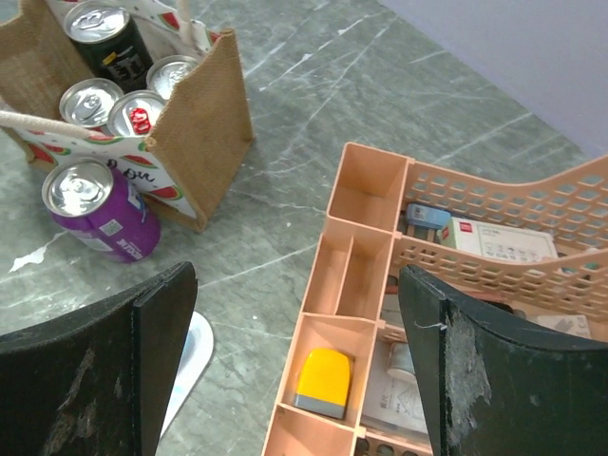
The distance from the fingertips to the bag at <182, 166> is 22.1 cm.
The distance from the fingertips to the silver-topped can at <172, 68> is 28.9 cm.
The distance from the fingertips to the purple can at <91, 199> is 22.9 cm.
